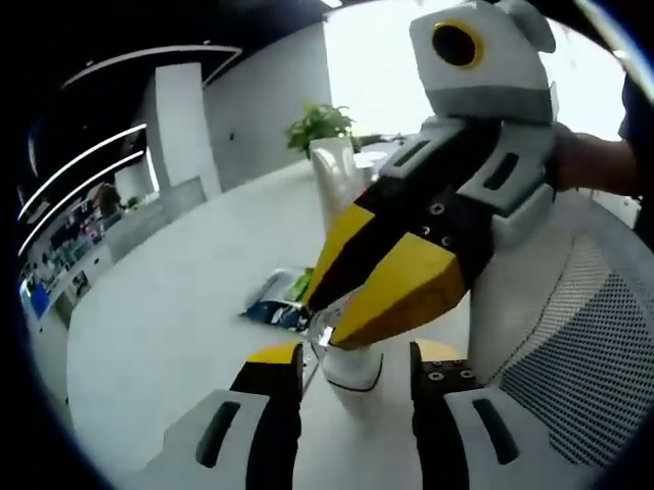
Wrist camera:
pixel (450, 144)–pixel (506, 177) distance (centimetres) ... 4.3
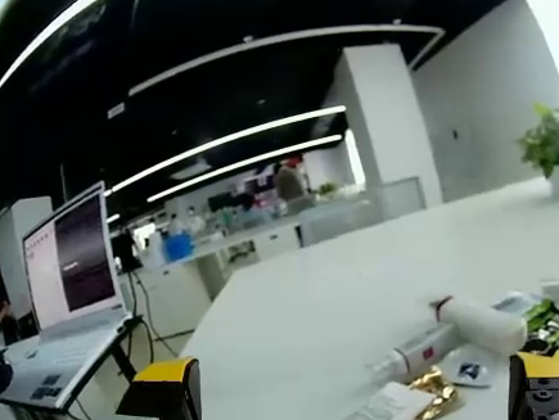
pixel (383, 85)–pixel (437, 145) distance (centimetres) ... 122.9
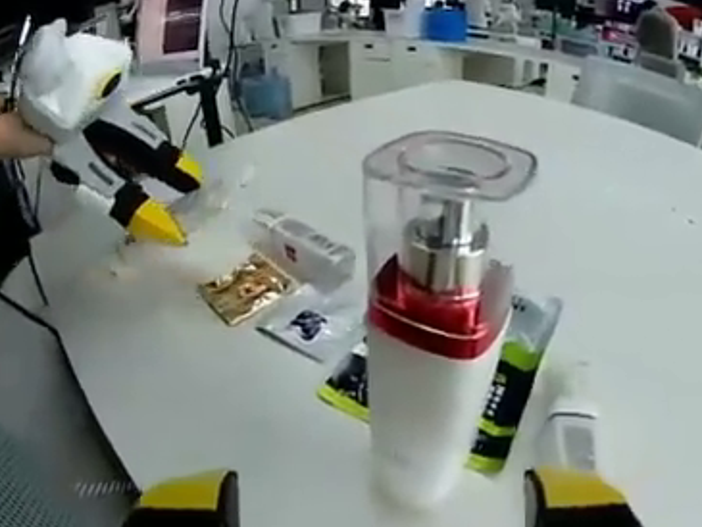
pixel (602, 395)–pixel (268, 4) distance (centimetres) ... 433.4
